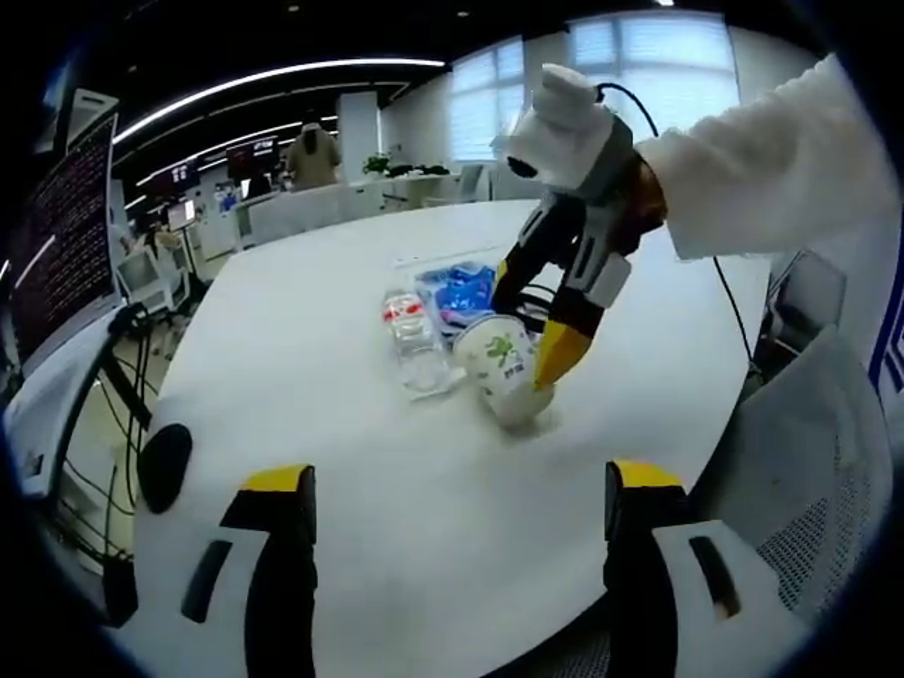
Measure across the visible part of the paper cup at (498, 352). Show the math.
Physical size ~ 10.0 cm
Opposite edges: (476, 319), (539, 413)
Size in the image = sqrt((539 - 476)**2 + (413 - 319)**2) = 113 px
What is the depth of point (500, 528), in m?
0.170
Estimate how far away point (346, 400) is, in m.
0.275
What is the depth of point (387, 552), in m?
0.155
